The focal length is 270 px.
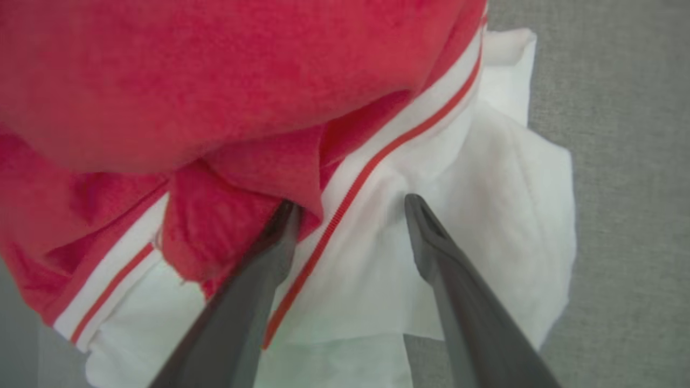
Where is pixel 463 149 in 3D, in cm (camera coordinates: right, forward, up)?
(4.5, 9.8, 1.4)

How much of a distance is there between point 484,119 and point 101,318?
0.541 ft

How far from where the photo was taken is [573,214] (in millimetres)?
86

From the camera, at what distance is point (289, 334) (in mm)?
101

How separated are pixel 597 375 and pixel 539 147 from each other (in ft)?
0.310

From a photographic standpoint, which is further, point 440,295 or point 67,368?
point 67,368

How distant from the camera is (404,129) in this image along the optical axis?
0.093 m

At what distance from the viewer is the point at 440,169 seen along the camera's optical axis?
3.97 inches

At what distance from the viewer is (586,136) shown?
10.2 centimetres

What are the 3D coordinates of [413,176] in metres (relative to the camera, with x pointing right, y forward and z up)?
(0.027, 0.102, 0.003)

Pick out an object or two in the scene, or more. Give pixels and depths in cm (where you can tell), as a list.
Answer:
- red jersey T-shirt (216, 80)
- white sleeve (484, 243): 8.9 cm

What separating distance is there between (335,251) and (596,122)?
0.117 meters

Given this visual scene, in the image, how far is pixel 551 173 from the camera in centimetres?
8.5

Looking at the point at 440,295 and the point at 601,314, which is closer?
the point at 440,295

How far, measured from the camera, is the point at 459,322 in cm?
6.1

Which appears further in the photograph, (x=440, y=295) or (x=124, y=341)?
(x=124, y=341)

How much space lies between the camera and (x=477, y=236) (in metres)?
0.092
